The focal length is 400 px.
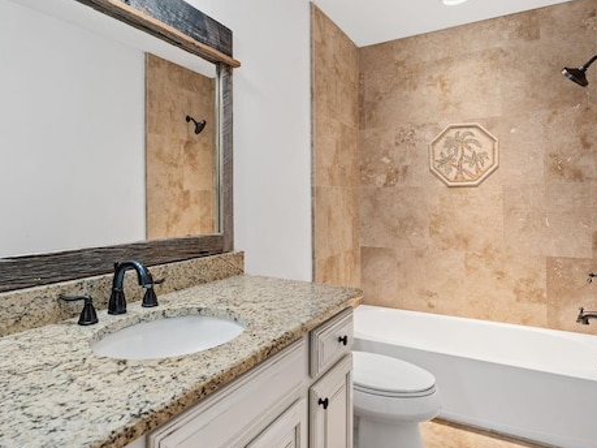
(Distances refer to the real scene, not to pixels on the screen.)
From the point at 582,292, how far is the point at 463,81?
1563mm

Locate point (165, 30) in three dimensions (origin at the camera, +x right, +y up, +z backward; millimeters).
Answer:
(-470, 682, -1355)

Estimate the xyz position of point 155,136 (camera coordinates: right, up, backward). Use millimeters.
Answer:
(-514, 315, -1383)

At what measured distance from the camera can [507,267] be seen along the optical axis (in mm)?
2856

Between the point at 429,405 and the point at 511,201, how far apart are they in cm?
162

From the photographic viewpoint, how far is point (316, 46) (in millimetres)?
2529

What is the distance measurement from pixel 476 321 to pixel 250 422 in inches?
95.9

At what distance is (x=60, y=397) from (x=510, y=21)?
3.24 meters

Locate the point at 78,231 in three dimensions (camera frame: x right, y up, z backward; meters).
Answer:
(-0.64, -0.02, -1.12)

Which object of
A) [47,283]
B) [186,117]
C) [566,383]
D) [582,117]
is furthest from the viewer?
[582,117]

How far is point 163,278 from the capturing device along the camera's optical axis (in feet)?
4.45

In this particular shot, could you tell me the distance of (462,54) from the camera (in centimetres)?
292

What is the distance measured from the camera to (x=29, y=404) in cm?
59

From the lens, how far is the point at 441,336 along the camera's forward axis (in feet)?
9.57

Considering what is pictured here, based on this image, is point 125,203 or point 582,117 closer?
point 125,203

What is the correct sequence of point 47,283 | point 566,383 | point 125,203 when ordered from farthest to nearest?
1. point 566,383
2. point 125,203
3. point 47,283

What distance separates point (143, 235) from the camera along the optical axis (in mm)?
1330

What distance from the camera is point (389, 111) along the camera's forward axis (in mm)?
3160

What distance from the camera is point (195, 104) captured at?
1559 millimetres

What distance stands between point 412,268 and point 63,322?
102 inches

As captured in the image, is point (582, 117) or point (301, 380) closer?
point (301, 380)

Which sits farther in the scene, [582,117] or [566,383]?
[582,117]

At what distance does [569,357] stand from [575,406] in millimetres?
486
